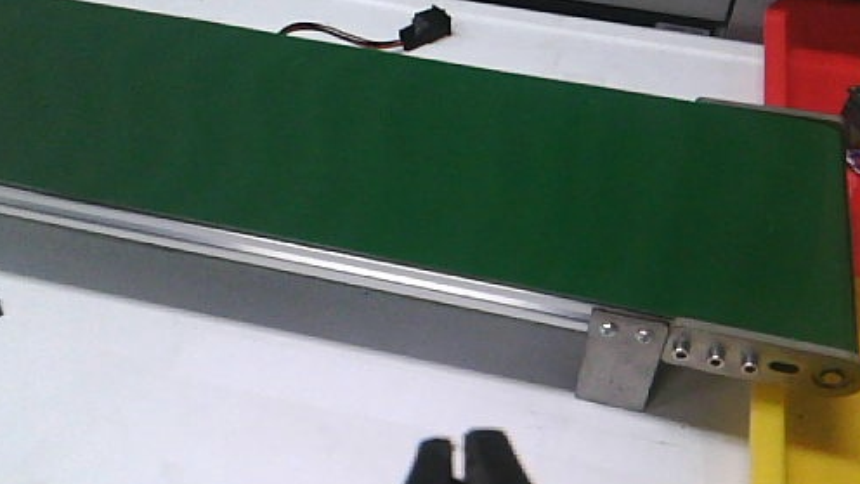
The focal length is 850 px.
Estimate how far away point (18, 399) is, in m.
0.413
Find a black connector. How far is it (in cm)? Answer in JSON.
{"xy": [429, 26], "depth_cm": 60.0}
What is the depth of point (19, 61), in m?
0.471
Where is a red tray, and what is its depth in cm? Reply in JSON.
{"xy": [820, 37], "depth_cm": 59.1}
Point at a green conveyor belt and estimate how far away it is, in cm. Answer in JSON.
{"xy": [602, 196], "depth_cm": 40.7}
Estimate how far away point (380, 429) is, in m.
0.404
